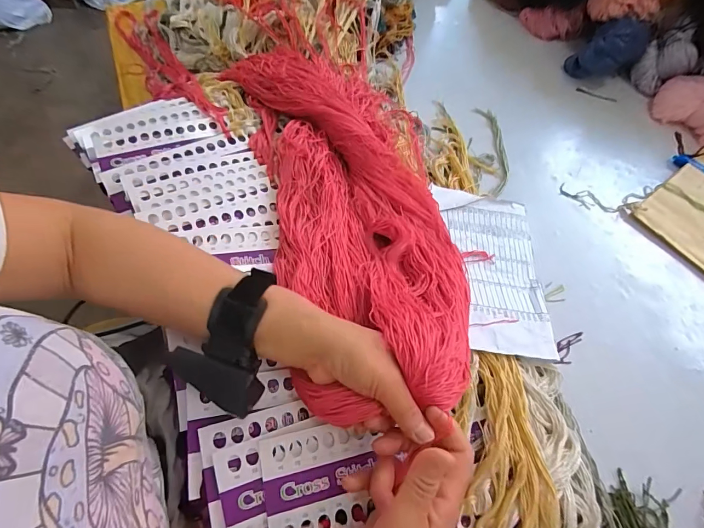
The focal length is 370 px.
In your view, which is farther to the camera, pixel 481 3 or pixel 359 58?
pixel 481 3

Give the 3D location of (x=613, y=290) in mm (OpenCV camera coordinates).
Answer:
(319, 32, 458)

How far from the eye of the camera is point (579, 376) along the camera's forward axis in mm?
414

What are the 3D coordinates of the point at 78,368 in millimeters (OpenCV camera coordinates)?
(-143, 55, 196)

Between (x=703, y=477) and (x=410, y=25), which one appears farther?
(x=410, y=25)

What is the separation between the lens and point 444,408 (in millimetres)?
278

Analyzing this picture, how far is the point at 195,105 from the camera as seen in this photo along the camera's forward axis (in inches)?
19.85

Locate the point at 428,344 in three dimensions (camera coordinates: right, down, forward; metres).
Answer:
(0.057, 0.060, 0.277)

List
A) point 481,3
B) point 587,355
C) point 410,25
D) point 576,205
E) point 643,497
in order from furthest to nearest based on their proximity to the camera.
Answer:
point 481,3, point 410,25, point 576,205, point 587,355, point 643,497

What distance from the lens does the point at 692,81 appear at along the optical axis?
0.572m

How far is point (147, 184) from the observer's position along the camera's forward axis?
404 mm

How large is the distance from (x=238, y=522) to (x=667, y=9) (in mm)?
891

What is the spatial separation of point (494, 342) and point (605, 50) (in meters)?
0.523

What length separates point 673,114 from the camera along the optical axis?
1.902 ft

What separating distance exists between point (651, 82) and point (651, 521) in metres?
0.631

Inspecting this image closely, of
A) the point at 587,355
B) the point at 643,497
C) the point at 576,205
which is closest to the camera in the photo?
the point at 643,497

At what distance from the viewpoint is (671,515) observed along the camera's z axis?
13.91 inches

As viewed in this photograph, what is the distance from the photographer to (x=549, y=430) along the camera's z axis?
1.144 feet

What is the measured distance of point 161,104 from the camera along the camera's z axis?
1.683 ft

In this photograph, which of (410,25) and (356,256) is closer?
(356,256)

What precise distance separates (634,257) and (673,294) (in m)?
0.059

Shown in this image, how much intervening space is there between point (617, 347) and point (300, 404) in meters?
0.363

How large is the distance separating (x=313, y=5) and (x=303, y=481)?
65.3cm
